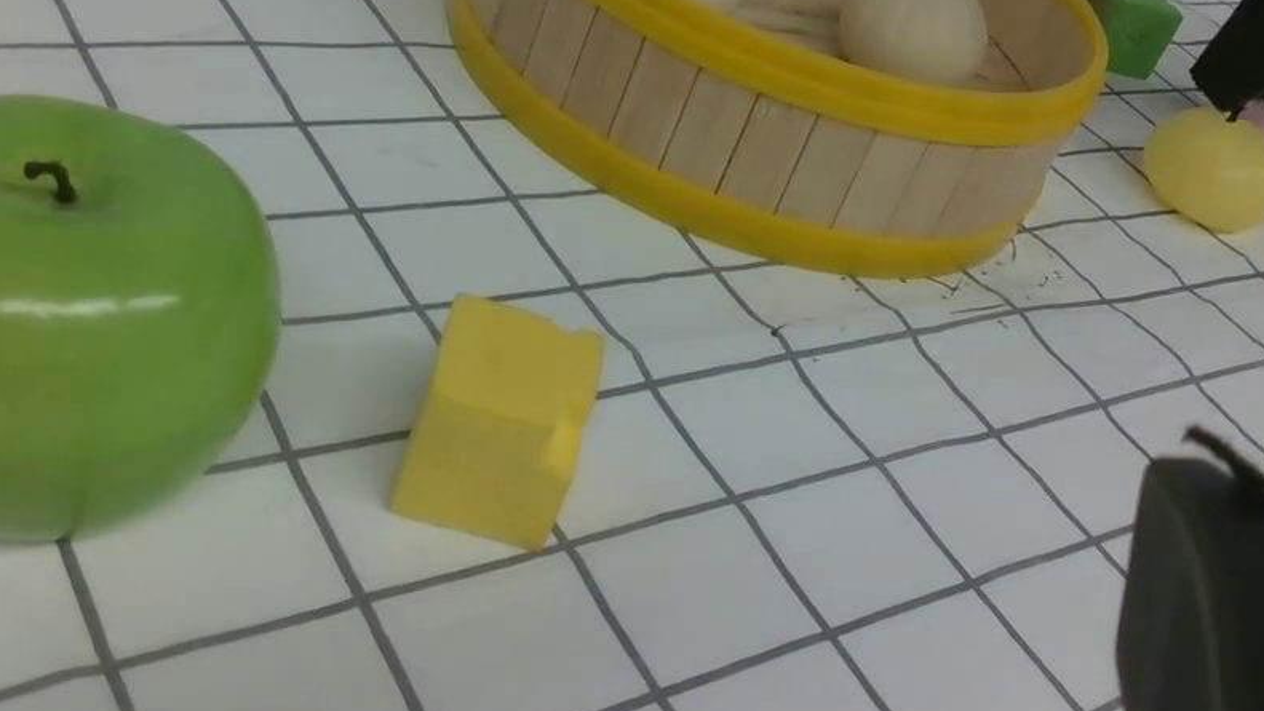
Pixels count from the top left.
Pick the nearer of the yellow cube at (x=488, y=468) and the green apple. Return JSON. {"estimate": "green apple"}
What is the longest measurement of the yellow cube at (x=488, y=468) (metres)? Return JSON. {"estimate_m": 0.05}
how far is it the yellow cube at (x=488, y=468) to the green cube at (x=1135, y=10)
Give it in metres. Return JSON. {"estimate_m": 0.43}
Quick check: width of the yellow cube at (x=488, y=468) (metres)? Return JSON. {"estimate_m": 0.03}
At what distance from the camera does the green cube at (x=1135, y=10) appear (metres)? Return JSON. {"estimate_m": 0.63}
